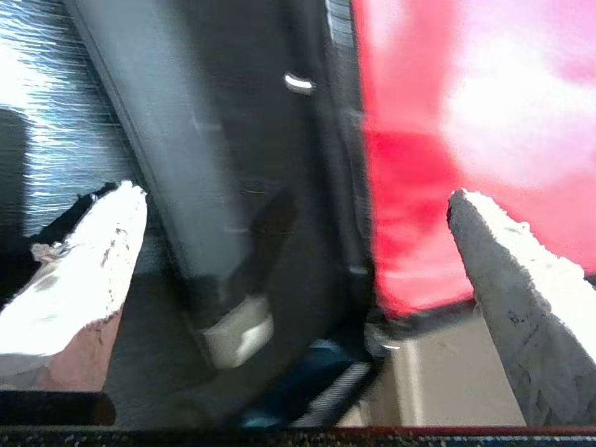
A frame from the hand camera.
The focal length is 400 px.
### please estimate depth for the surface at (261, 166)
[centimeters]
17.5 centimeters

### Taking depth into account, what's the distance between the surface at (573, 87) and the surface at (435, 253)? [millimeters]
112 millimeters

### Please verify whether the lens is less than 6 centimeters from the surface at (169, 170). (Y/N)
N

